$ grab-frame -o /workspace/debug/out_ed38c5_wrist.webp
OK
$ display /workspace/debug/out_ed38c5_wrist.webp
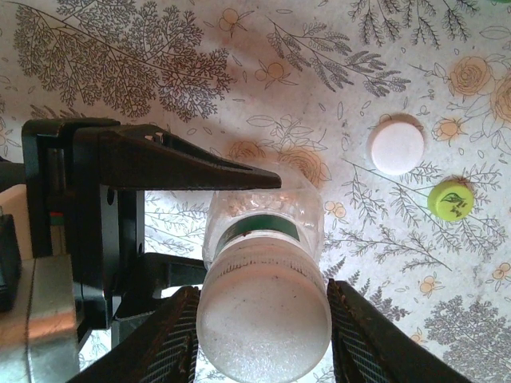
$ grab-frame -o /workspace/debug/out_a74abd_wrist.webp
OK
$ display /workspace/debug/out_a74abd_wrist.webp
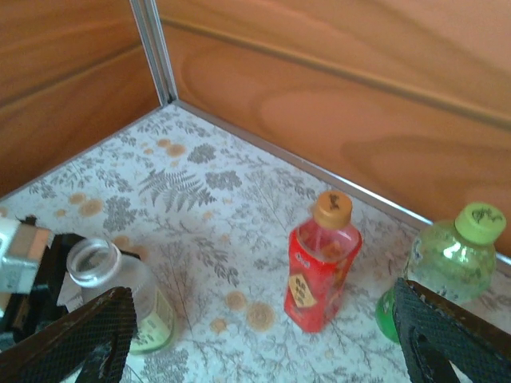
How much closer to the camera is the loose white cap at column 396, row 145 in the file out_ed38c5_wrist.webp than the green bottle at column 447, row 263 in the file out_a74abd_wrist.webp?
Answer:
0.040 meters
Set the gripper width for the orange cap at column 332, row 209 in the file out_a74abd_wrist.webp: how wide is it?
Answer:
~0.030 meters
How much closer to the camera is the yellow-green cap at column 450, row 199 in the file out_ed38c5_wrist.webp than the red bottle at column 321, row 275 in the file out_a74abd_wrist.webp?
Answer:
0.048 meters
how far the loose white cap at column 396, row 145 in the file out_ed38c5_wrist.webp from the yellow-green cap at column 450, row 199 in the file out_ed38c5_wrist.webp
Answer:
~0.060 meters
